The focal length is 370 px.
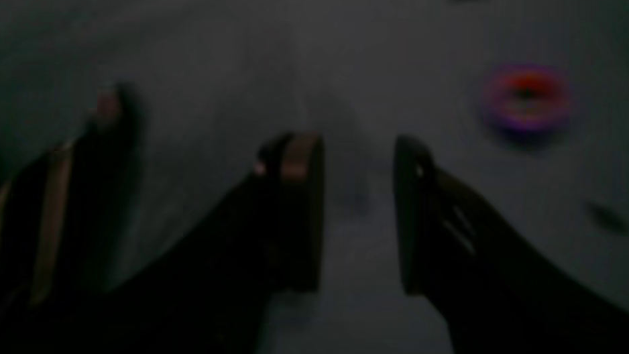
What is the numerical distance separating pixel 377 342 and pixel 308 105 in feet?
0.519

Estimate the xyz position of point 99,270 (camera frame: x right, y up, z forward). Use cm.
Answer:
(-13.2, -5.8, 24.4)

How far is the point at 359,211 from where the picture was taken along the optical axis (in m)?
0.231

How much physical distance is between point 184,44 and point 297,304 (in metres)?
0.208

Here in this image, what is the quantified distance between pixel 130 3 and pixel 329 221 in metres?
0.242

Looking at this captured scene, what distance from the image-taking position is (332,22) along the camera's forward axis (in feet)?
0.908

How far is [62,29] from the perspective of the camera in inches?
12.32

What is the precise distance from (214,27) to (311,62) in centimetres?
8.3

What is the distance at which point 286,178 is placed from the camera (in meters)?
0.086

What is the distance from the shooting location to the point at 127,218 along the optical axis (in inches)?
9.95

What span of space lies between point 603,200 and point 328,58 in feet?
0.668

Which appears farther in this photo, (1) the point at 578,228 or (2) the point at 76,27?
(2) the point at 76,27

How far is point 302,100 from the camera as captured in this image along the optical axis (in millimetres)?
260

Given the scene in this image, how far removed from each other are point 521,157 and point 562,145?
0.029 metres

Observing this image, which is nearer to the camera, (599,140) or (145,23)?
(599,140)

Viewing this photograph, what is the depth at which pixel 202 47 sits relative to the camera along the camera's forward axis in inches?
11.29

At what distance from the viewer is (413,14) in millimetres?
268

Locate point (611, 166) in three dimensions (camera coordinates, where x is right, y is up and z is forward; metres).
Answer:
(0.188, 0.007, 0.212)

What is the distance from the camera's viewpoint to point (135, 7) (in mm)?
309

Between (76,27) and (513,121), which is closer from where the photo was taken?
(513,121)

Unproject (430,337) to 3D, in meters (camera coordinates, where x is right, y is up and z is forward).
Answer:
(0.066, -0.091, 0.202)
